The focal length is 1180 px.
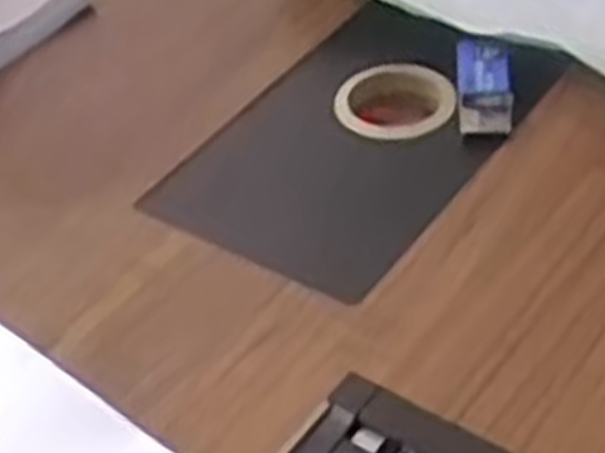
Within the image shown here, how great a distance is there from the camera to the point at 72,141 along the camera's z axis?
0.720 meters

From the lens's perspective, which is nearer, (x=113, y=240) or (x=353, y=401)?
(x=353, y=401)

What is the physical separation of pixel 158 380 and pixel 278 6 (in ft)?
1.101

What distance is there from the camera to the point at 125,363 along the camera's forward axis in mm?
560

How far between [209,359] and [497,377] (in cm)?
13.5

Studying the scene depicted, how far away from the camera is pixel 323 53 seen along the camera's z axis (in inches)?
29.24

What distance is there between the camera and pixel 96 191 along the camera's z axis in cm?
67.6

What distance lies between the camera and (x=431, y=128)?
0.690m

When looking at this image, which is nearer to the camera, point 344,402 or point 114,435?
point 344,402

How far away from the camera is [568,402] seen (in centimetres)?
52.8

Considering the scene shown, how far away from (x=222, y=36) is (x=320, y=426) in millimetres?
445

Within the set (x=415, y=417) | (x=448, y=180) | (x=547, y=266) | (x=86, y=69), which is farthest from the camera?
(x=86, y=69)

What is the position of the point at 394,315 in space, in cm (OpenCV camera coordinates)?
(4.5, 4.4, 57.5)

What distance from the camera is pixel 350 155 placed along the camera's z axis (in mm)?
707

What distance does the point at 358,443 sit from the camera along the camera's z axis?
0.409 metres

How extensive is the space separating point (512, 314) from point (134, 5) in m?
0.388

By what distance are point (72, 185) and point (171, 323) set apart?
0.140 m

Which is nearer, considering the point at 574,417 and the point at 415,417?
the point at 415,417

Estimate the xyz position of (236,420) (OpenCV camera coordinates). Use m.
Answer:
(-0.029, 0.087, 0.533)

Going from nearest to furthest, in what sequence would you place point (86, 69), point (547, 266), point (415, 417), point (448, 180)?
1. point (415, 417)
2. point (547, 266)
3. point (448, 180)
4. point (86, 69)

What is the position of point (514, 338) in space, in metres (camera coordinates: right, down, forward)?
(0.101, 0.054, 0.562)

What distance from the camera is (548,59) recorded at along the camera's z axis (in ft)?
2.269

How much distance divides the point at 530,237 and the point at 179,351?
18.8 centimetres
